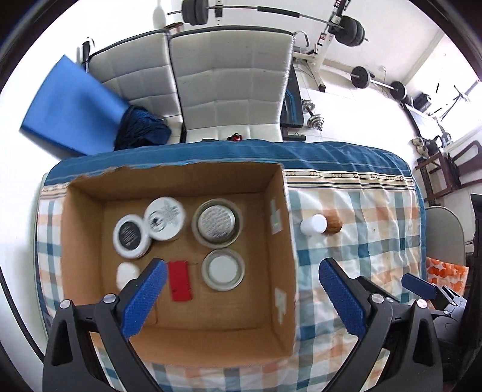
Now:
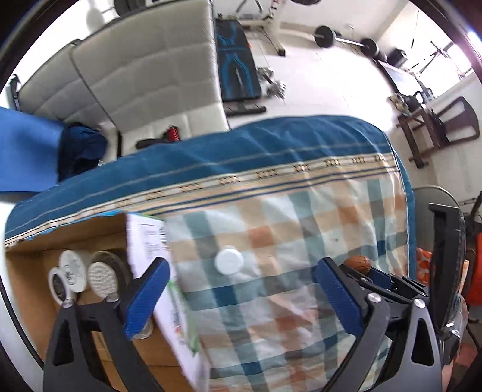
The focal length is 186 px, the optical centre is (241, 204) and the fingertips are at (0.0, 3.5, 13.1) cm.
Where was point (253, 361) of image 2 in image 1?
[310, 325]
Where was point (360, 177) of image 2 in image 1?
[391, 189]
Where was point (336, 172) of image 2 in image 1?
[377, 183]
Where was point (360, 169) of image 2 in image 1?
[391, 183]
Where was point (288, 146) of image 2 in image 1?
[350, 160]
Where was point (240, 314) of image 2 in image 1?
[310, 274]
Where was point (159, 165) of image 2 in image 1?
[264, 152]
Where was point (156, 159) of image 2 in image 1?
[262, 148]
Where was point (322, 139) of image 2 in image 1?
[369, 160]
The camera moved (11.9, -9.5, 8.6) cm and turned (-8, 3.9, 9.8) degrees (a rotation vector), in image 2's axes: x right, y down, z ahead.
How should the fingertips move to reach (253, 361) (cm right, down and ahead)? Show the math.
In image 1: (310, 325)
Lens distortion: too large to triangulate
Estimated depth: about 21.9 cm
Right of the camera: about 2.0 cm
Down from the camera: about 25.4 cm
From the fingertips = (right, down, depth) - fingertips = (2.0, 25.4, 21.9) - (0.0, 3.5, 13.1) = (2.0, 21.9, 8.8) cm
Between the fingers? no
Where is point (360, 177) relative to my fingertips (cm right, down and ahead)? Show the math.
In image 1: (391, 189)
Lens distortion: too large to triangulate
Estimated depth: about 25.1 cm
Right of the camera: about 19.2 cm
Down from the camera: about -4.5 cm
From the fingertips = (right, down, depth) - fingertips = (19.2, -4.5, 25.1) - (0.0, 3.5, 13.1) = (19.2, -8.0, 12.0) cm
Between the fingers? no
